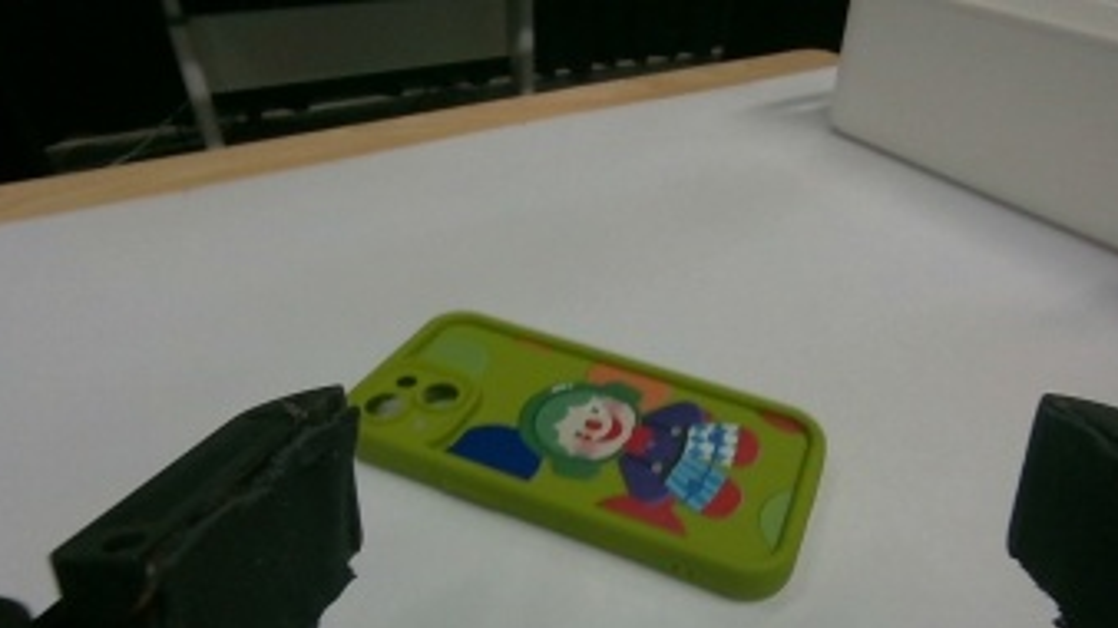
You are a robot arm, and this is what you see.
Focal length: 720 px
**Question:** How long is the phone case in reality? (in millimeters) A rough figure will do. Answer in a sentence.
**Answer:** It measures roughly 149 mm.

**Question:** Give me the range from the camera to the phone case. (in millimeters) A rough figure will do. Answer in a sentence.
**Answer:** That's 225 mm.

